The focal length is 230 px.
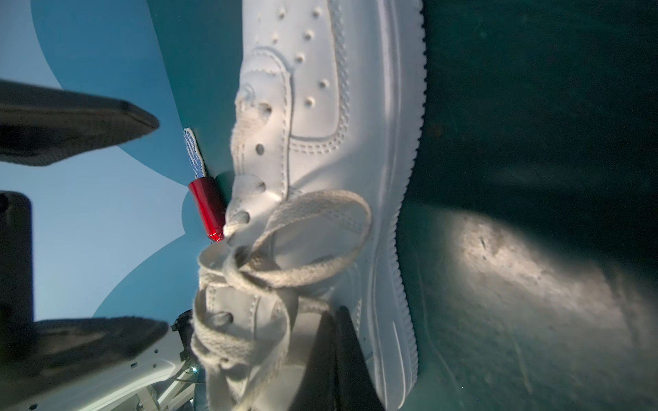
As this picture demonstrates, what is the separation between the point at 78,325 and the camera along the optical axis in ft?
0.245

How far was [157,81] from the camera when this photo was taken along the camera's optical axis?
58.6 centimetres

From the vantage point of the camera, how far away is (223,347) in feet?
0.277

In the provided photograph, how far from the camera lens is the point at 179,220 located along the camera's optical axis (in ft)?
2.226

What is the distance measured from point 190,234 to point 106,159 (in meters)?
0.269

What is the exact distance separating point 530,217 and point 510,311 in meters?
0.043

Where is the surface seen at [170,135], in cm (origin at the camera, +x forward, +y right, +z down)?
(62.0, -43.2, -13.1)

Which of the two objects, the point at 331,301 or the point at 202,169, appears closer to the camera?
the point at 331,301

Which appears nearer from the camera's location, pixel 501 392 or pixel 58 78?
pixel 501 392

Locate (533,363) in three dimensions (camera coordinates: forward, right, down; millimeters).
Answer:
(100, 87, 71)

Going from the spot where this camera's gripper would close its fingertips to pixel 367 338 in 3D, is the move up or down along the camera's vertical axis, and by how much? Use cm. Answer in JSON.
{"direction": "down", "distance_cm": 2.0}

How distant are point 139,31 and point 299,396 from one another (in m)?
0.776

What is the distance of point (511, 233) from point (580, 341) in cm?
4.2

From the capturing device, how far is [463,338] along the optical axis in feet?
0.404

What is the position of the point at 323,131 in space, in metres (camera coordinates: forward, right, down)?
(0.077, -0.003, -0.018)

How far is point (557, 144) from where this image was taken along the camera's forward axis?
3.01 inches

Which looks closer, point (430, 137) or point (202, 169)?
point (430, 137)

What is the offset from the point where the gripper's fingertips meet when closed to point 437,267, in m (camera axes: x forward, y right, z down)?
(0.029, 0.058, -0.011)

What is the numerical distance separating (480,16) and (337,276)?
4.08 inches

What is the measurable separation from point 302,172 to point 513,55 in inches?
3.20

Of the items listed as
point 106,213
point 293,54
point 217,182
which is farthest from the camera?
point 106,213

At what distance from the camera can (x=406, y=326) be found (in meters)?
0.142

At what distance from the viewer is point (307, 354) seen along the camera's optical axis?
7.4 centimetres

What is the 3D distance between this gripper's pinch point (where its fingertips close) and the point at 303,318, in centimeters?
1.4

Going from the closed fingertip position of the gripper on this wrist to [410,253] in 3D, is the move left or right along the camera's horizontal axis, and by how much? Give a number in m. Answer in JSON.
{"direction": "right", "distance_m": 0.047}

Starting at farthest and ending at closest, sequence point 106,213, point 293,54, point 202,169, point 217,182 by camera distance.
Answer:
point 106,213 > point 202,169 > point 217,182 > point 293,54

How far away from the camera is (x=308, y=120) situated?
76 millimetres
